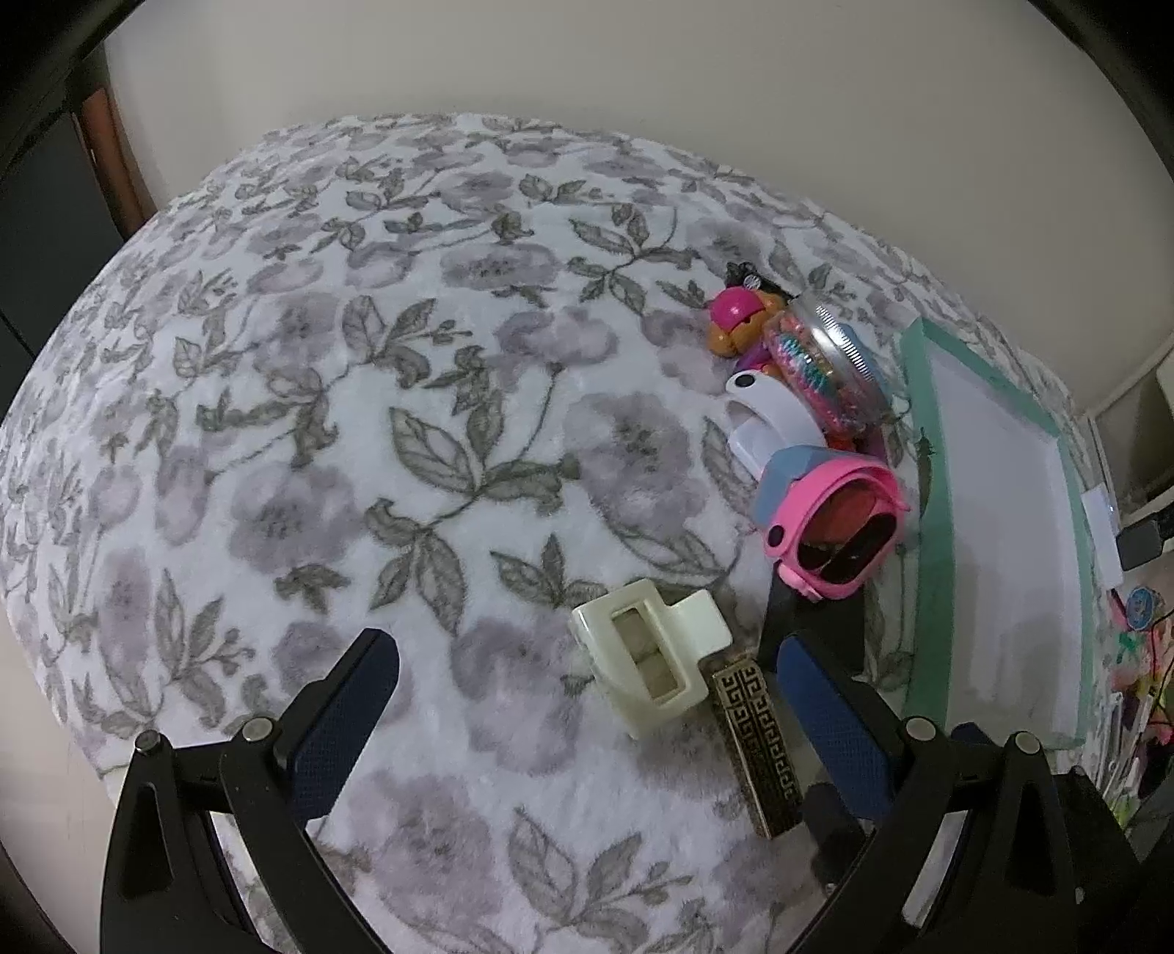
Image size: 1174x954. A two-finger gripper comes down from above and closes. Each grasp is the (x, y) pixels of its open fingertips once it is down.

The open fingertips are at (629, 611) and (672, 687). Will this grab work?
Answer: No

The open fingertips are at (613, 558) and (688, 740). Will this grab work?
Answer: Yes

